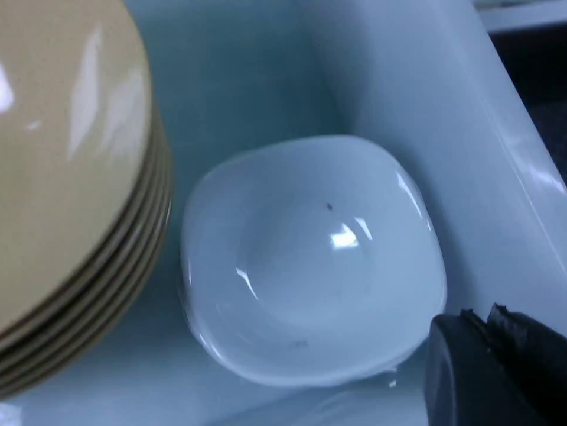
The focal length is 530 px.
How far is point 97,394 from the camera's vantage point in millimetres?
318

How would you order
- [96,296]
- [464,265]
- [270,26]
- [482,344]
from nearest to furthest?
[482,344], [96,296], [464,265], [270,26]

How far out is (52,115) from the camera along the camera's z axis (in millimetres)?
278

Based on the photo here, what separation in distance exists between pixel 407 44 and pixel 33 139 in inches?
8.22

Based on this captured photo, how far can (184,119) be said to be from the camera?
1.271ft

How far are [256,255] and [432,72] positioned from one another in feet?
0.440

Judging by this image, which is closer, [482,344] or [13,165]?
[482,344]

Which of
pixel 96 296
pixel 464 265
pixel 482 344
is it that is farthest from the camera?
pixel 464 265

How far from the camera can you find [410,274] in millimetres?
276

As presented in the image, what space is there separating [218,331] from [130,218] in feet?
0.259

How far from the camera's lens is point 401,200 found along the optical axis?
283mm

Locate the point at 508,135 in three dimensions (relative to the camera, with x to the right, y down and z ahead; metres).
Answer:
(0.100, -0.034, 0.241)

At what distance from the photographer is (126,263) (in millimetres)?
219

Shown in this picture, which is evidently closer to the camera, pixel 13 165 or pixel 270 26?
pixel 13 165

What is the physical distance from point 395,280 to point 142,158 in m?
0.145

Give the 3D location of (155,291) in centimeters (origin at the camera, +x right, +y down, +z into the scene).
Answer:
(-8.3, 5.1, 34.2)

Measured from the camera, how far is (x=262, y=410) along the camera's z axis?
321 mm

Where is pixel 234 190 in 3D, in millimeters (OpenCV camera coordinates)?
(-25, -12, 277)

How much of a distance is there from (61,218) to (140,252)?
0.175 feet

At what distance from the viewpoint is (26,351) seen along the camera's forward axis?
192 mm

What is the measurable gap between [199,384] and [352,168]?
0.159 metres

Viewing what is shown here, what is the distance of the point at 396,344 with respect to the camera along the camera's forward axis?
260mm
